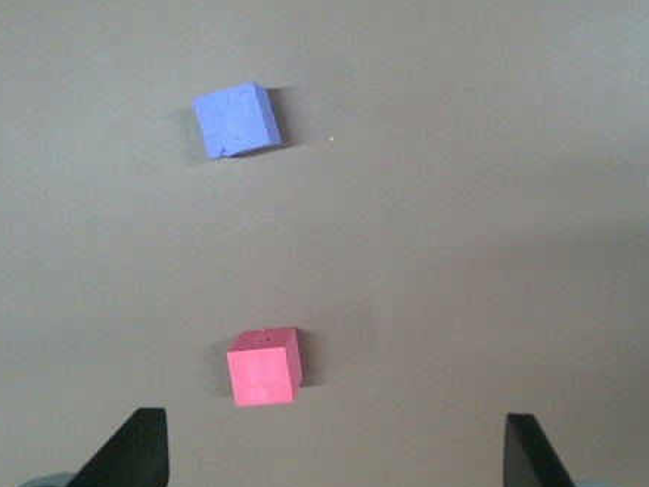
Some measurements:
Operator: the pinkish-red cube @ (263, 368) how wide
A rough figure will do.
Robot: 3 inches.
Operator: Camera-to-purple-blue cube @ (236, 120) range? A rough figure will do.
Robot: 21 inches.
